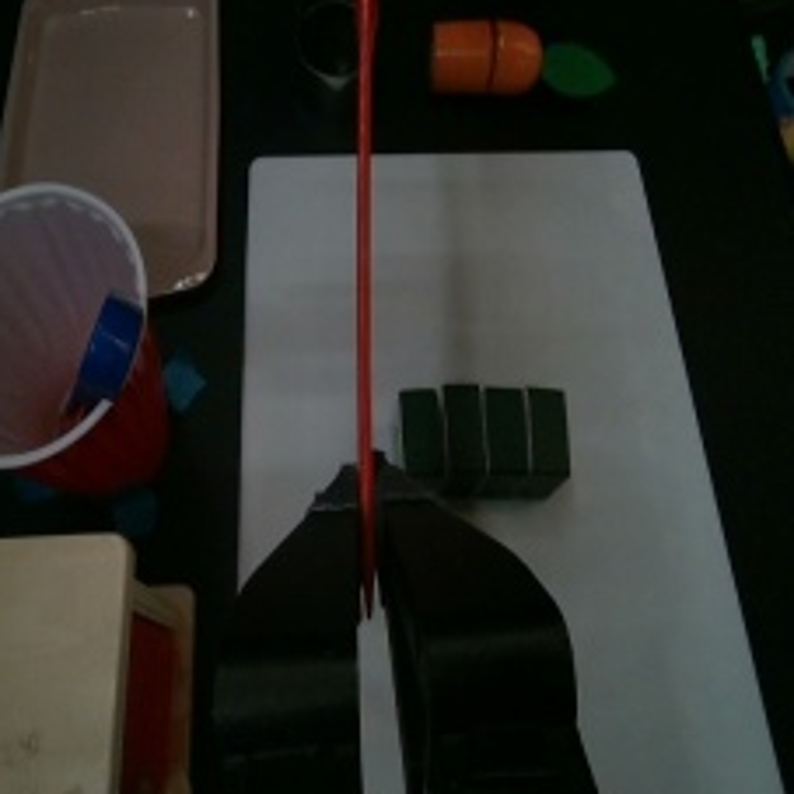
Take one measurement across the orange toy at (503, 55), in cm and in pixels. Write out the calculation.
Physical span ≈ 7.6 cm
Opposite edges: (431, 55), (543, 55)
Apparent span = 543 − 431 = 112 px
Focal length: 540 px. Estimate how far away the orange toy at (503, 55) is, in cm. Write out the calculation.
Distance = focal length × physical span / apparent span = 540 × 7.6 / 112 = 36.6 cm
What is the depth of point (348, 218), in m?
0.349
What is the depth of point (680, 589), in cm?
27.8
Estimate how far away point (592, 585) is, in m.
0.279
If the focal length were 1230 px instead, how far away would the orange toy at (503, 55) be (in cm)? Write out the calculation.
Distance = focal length × physical span / apparent span = 1230 × 7.6 / 112 = 83.5 cm
